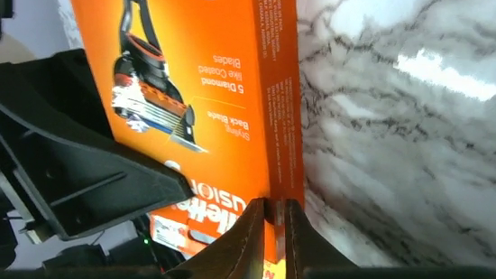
Q1. Is the orange pack beyond where the jaws end up after a 7 centimetres advance along their pointing direction?
A1. no

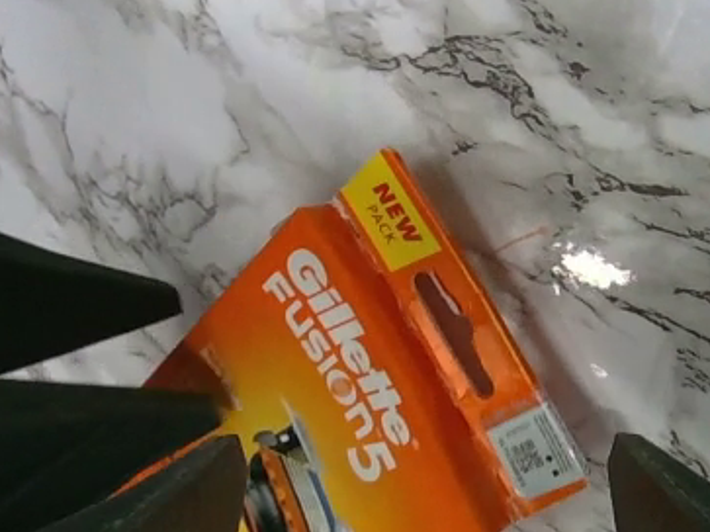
Q2. Is the orange pack beyond where the jaws end up after a 2 centimetres advance along their pointing direction?
A2. yes

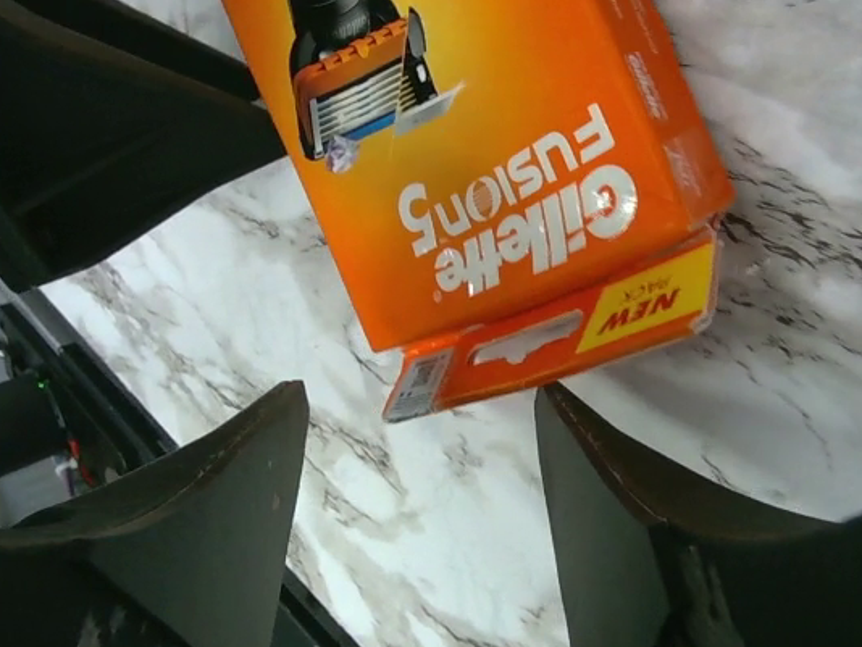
Q3. Is the orange pack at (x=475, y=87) beyond where the jaws end up after a 9 centimetres advance along their pointing direction?
A3. no

